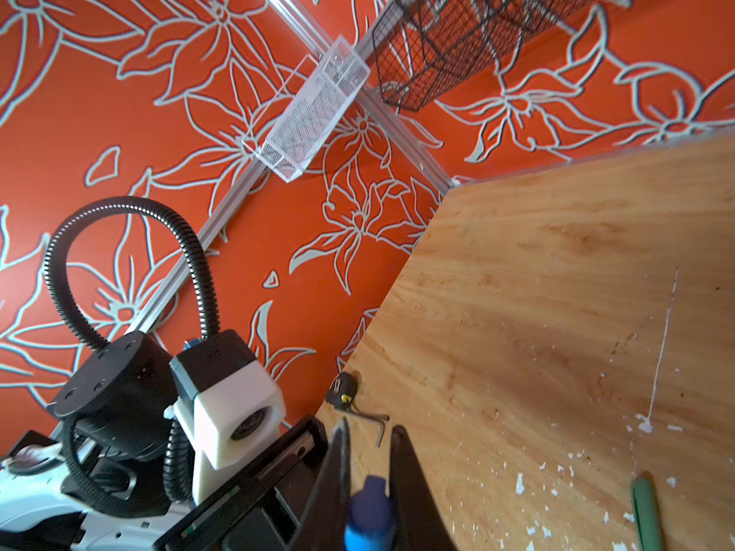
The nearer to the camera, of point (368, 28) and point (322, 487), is point (322, 487).
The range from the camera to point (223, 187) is 67.2 centimetres.
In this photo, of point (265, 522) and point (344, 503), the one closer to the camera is point (344, 503).
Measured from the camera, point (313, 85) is 58.9 centimetres away.
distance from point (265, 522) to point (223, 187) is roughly 64.5 centimetres
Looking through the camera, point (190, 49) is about 62.0 centimetres away.
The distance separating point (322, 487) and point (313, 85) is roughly 65.5 centimetres.
